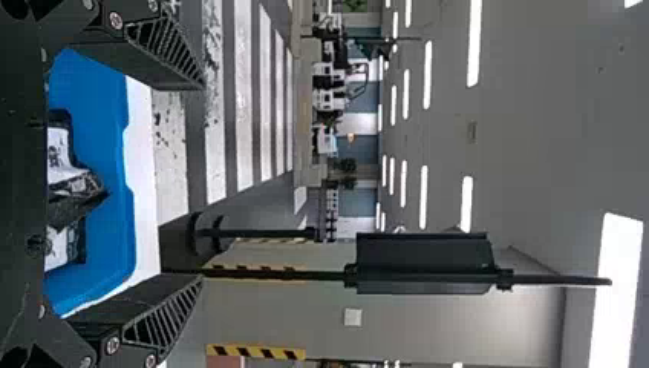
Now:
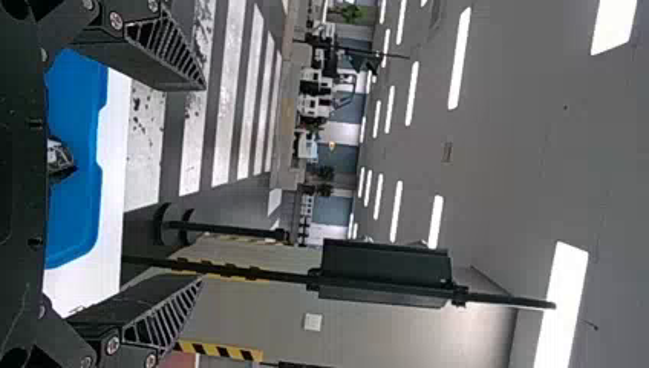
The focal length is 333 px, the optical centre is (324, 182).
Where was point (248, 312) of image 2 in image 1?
[287, 312]
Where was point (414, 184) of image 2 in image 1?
[440, 168]
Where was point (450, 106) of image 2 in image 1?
[470, 83]
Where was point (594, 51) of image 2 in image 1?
[628, 4]
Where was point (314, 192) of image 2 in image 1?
[338, 186]
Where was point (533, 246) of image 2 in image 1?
[577, 219]
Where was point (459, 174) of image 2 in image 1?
[487, 152]
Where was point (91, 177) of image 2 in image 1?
[121, 197]
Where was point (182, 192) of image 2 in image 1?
[211, 200]
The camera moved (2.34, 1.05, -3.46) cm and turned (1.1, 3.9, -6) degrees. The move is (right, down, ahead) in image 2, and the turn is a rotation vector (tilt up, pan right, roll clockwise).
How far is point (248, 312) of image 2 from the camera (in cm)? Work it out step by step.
Same point in image 1: (287, 312)
Lens distortion: small
Without the rotation = (287, 312) rotated by (-1.1, -3.9, 6) degrees = (249, 315)
Parallax in y = 315 - 312 = 3 px, too small to triangulate
Depth by eye ≈ 251.8 cm
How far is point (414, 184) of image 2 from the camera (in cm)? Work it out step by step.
Same point in image 1: (440, 168)
Lens distortion: small
Without the rotation = (440, 168) rotated by (-1.1, -3.9, 6) degrees = (416, 185)
Parallax in x = 416 - 414 = 2 px, too small to triangulate
Depth by eye ≈ 588.0 cm
